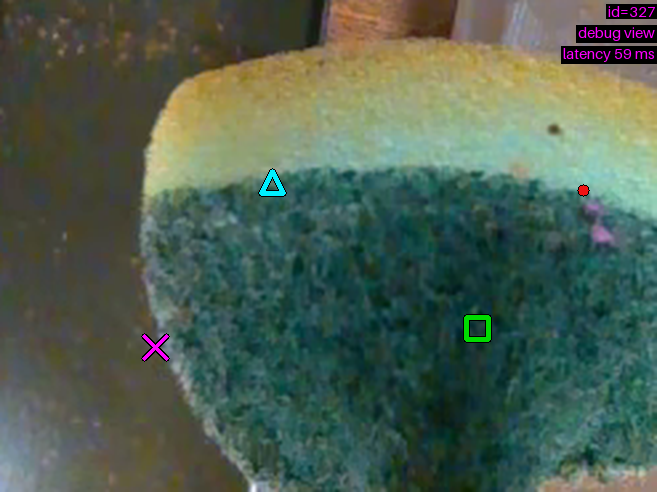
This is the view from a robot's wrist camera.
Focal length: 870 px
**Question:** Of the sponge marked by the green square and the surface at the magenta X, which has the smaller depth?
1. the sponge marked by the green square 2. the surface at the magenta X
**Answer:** 1. the sponge marked by the green square

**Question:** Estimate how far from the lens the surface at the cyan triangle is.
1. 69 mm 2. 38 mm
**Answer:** 1. 69 mm

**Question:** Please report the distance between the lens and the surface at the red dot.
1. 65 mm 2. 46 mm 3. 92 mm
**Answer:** 1. 65 mm

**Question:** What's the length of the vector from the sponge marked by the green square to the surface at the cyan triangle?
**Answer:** 20 mm

